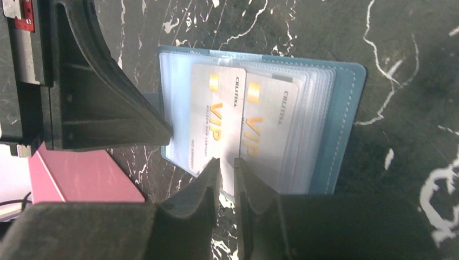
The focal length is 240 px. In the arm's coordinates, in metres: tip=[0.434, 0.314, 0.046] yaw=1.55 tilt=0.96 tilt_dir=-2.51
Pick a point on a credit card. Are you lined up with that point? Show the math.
Credit card: pixel (271, 93)
Spot straight below the gripper: (231, 155)
Gap right in the picture: about 0.030 m
Gap up in the picture: about 0.042 m
Picture right, in the arm's axes = (cos(yaw), sin(yaw)) = (cos(1.55), sin(1.55)) = (0.021, 1.000)
Picture up, in the arm's axes = (-sin(yaw), cos(yaw)) = (-1.000, 0.021)
Move = gap right * picture right + gap up * picture up = 0.030 * (0.021, 1.000) + 0.042 * (-1.000, 0.021) = (-0.041, 0.031) m
Target = tip + move = (0.434, 0.314) + (-0.041, 0.031) = (0.393, 0.345) m
Distance to move = sqrt((-0.041)^2 + 0.031^2) = 0.051 m
Lined up (within 0.02 m)? 0.051 >= 0.02, so no
